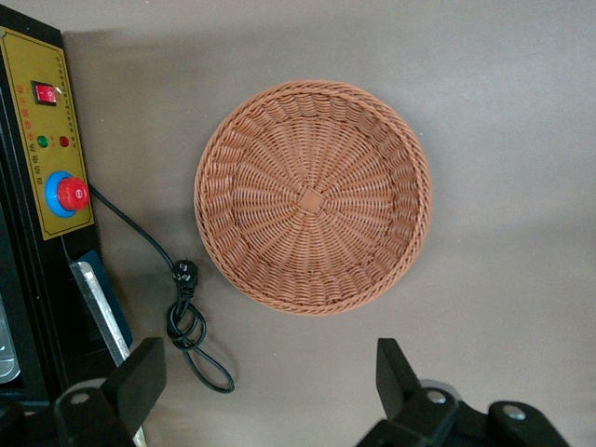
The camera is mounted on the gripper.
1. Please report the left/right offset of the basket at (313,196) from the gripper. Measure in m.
right 0.031
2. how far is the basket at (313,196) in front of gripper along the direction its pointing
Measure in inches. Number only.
13.1
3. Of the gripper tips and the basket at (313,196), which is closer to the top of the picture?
the basket at (313,196)
